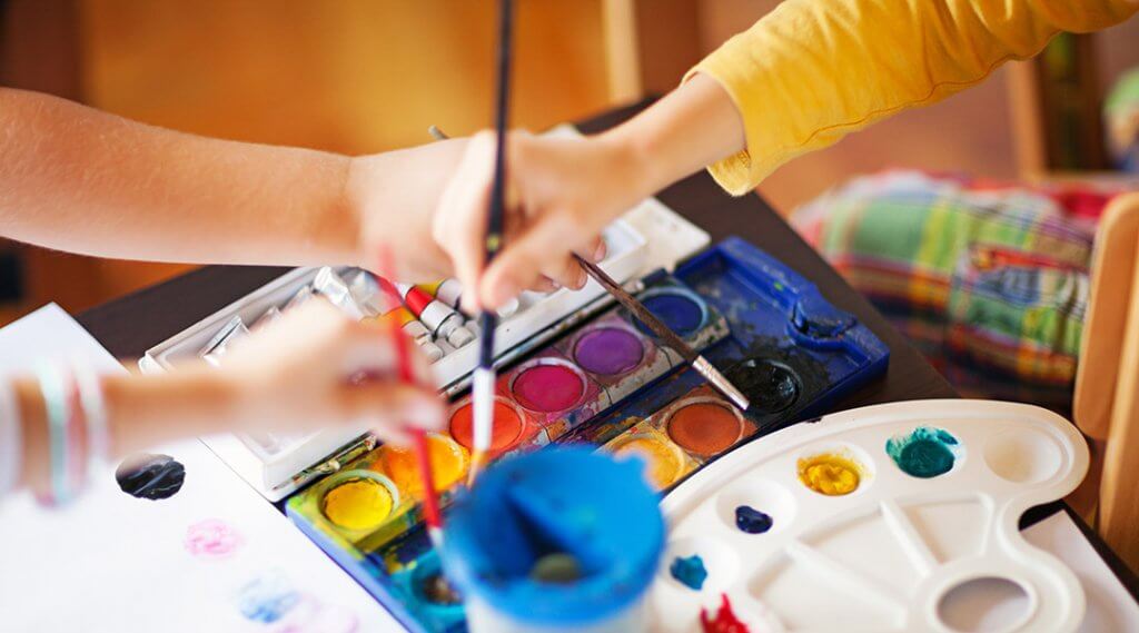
> How long do you think the beaded bracelet near (57, 429) is?
The longest side of the beaded bracelet near (57, 429) is approximately 2 inches.
> The beaded bracelet near (57, 429) is how far from the camera?
The distance from the camera to the beaded bracelet near (57, 429) is 23 inches.
